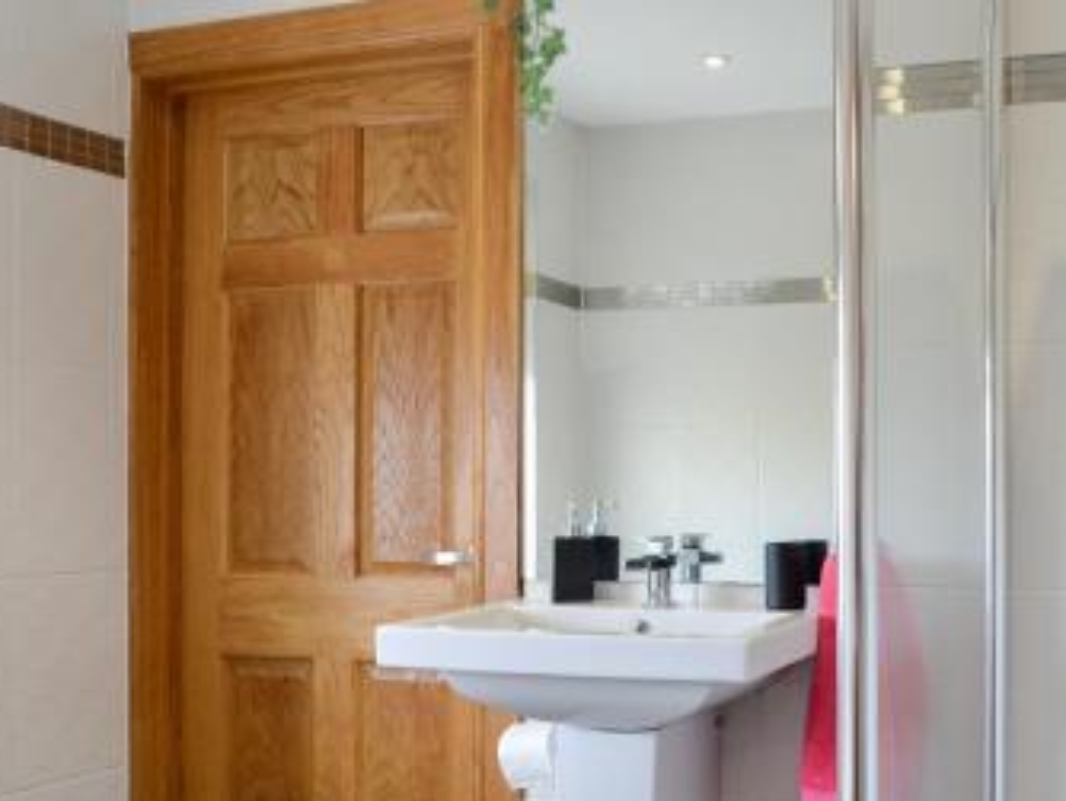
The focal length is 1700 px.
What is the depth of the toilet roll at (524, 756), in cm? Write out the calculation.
Opposite edges: (524, 721), (524, 790)
Real size ≈ 11.9 cm
Size in pixels = 790 − 721 = 69 px
Distance = focal length × real size / size in pixels = 1700 × 11.9 / 69 = 293.2 cm
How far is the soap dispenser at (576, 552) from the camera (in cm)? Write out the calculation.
Opposite edges: (575, 501), (571, 603)
Real size ≈ 18.4 cm
Size in pixels = √((575 − 571)² + (603 − 501)²) = 102 px
Distance = focal length × real size / size in pixels = 1700 × 18.4 / 102 = 306.7 cm
